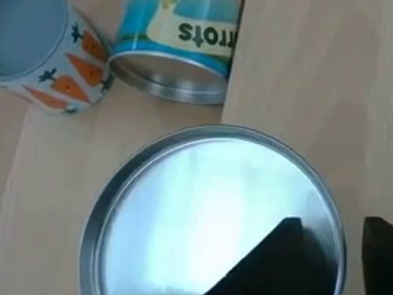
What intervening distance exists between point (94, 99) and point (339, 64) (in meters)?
0.156

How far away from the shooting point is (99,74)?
29.3 cm

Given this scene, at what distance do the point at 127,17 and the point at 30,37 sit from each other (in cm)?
5.9

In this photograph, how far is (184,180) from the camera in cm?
12.4

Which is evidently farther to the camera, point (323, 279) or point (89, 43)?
point (89, 43)

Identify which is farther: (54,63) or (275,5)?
(54,63)

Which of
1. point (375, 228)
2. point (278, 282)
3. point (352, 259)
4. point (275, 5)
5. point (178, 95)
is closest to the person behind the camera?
point (278, 282)

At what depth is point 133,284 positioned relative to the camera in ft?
0.399

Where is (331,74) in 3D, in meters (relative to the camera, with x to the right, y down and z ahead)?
(0.066, -0.036, 0.219)

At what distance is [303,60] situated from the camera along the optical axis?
225 mm

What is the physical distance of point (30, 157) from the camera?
310 mm

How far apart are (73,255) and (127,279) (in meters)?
0.173

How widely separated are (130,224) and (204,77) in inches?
5.33

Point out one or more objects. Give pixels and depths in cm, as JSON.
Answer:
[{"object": "silver-topped can", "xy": [201, 235], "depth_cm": 12.0}]

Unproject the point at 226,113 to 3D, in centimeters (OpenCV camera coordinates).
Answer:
(1.6, -1.7, 23.0)

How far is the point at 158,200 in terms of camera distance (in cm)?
12.5

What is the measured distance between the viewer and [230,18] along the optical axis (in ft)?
0.779

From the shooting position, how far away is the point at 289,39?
230mm
